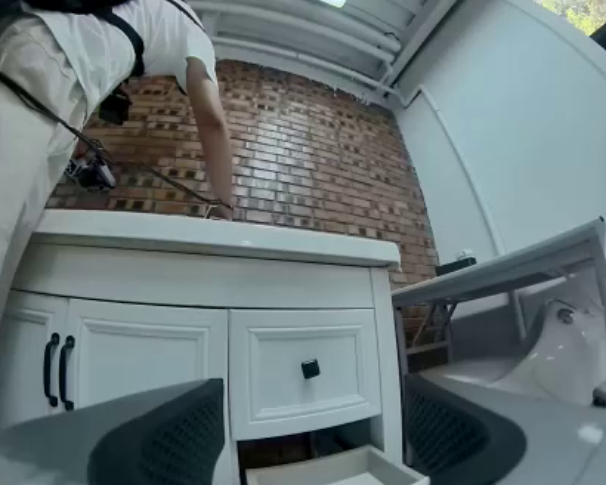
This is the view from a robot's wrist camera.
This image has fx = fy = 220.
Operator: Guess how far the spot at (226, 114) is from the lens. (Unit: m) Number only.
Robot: 1.135
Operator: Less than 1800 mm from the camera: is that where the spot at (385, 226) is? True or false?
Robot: True
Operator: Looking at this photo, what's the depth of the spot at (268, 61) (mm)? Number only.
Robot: 1422
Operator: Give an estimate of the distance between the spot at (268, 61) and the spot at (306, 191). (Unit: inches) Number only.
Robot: 46.6
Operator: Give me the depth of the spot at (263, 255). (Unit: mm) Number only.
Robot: 406
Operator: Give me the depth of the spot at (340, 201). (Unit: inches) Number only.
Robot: 43.8
